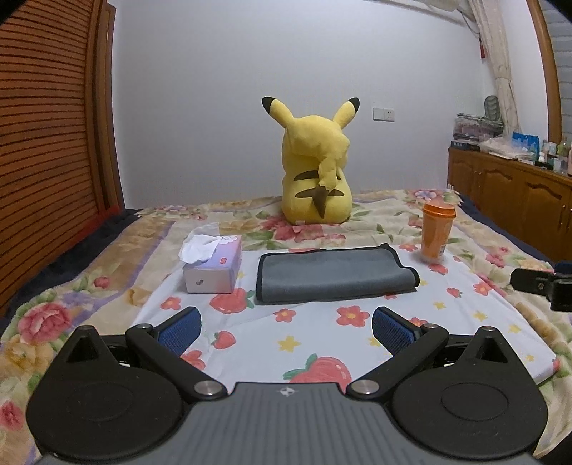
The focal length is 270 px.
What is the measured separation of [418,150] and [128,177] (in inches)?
86.20

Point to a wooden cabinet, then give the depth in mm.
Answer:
(511,190), 1127 mm

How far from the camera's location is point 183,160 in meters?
1.68

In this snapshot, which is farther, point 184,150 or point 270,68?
point 184,150

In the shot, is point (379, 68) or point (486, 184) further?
point (379, 68)

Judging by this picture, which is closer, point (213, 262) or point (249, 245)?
point (213, 262)

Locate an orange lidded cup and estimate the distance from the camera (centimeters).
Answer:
(438,233), 51.5 centimeters

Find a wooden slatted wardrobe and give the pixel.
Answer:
(46, 143)

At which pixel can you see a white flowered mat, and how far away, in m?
(322,340), 0.359 m

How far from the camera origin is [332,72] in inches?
59.22

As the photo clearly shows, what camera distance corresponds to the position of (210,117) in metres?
1.58

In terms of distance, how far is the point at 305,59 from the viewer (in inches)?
57.40

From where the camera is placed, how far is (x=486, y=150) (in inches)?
52.12

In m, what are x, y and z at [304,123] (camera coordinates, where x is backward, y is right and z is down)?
(-0.737, 0.047, -0.372)

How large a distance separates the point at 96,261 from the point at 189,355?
44.4cm

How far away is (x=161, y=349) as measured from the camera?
7.7 cm

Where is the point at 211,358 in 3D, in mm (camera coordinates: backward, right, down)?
(-325, -104, 149)

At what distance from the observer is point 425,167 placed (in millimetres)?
1799

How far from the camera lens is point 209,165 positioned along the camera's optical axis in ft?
5.63

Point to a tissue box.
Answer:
(215, 264)

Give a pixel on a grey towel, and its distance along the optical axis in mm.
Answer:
(332,275), 492 mm

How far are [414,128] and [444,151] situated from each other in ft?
1.06

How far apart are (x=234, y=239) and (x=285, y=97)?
4.613 feet
